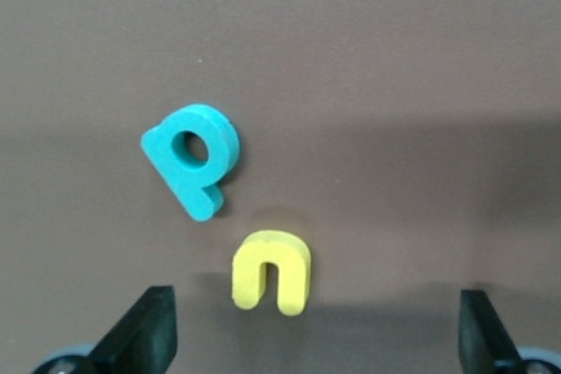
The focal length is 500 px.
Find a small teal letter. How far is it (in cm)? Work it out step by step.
Position in the image: (190, 177)
Endpoints: (166, 183), (234, 133)
Apparent span = √((234 − 166)² + (183 − 133)²) = 84 px
Physical span ≈ 2.5 cm
Depth = focal length × physical span ÷ apparent span = 500 × 2.5 ÷ 84 = 14.9 cm
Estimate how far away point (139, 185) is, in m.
0.158
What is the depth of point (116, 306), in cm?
16.9
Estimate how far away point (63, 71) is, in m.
0.154
